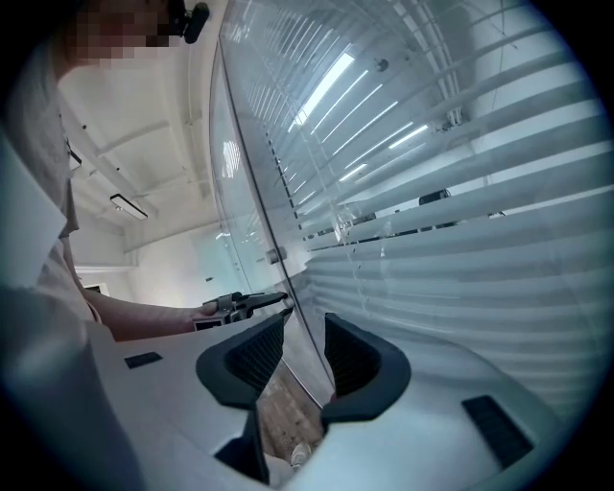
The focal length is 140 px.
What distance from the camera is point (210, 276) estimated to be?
3466 mm

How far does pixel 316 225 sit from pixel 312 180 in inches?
2.66

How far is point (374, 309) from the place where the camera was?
165 millimetres

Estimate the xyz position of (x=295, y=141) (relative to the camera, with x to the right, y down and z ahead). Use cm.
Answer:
(-1.5, -15.5, 19.4)

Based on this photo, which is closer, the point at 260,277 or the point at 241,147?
the point at 241,147

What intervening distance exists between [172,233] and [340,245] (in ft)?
15.234

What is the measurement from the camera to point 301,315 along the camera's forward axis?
309 mm

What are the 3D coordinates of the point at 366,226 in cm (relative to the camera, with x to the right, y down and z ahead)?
(6.5, -1.7, 14.6)

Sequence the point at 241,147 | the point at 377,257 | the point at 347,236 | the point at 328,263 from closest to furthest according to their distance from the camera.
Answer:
1. the point at 377,257
2. the point at 347,236
3. the point at 328,263
4. the point at 241,147

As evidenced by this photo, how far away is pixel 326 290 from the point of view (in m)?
0.249

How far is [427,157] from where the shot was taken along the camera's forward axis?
77 millimetres

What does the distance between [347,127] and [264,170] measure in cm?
22.9

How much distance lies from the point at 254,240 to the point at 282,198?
0.244 m

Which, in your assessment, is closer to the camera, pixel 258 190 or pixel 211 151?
pixel 258 190

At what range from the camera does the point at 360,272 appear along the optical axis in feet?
0.566

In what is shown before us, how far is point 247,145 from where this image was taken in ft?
0.965

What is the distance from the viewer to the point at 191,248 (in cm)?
335.8
